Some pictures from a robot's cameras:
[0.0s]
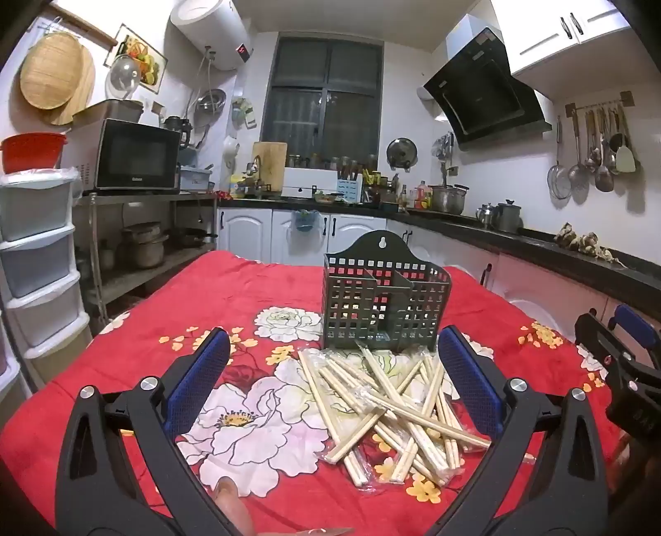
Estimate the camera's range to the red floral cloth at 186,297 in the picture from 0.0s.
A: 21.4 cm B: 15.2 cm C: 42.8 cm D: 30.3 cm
C: 42.8 cm

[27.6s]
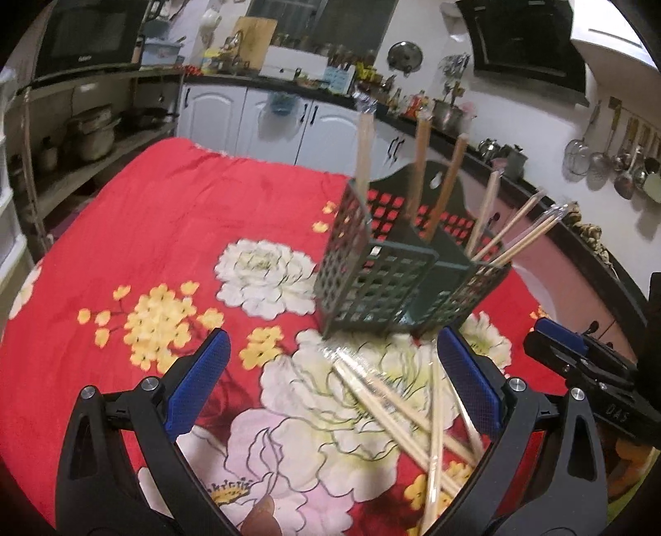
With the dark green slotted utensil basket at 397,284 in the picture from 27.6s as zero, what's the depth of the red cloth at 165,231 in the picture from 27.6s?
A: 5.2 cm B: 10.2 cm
A: 5.2 cm

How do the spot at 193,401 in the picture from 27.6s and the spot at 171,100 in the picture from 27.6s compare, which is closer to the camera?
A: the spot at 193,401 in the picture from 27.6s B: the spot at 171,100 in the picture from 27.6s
A: the spot at 193,401 in the picture from 27.6s

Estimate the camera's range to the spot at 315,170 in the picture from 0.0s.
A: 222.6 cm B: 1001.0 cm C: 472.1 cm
A: 222.6 cm

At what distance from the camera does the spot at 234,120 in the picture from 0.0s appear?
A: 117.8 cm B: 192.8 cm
B: 192.8 cm

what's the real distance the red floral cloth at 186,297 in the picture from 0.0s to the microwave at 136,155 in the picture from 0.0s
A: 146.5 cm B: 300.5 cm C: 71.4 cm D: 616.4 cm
C: 71.4 cm

